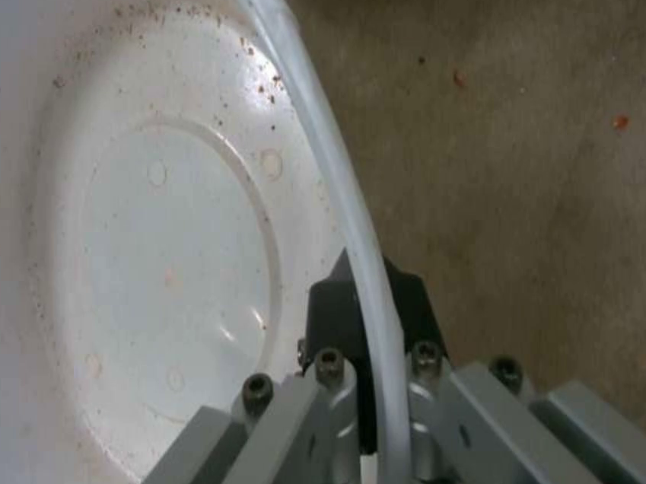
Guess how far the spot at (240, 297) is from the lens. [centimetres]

18.4 centimetres

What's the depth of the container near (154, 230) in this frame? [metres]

0.188 metres

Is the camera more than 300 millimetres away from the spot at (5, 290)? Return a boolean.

false

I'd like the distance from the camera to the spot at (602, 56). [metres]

0.576 metres

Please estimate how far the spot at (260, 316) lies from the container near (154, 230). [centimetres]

6.3 centimetres

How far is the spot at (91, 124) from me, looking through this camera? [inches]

7.3 inches

